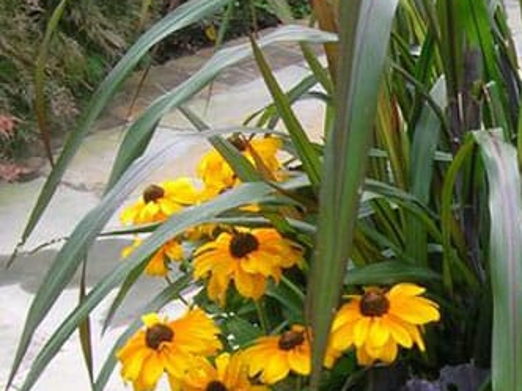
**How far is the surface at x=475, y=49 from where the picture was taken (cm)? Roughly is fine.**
approx. 150 centimeters

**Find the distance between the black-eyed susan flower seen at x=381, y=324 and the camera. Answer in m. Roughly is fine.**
approx. 1.42 meters

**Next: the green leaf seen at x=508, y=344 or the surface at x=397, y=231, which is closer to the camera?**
the green leaf seen at x=508, y=344

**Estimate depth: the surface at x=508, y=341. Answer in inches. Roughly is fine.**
approx. 48 inches

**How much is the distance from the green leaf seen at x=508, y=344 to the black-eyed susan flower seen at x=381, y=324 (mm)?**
approx. 215 millimeters

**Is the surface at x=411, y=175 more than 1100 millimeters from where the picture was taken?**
yep

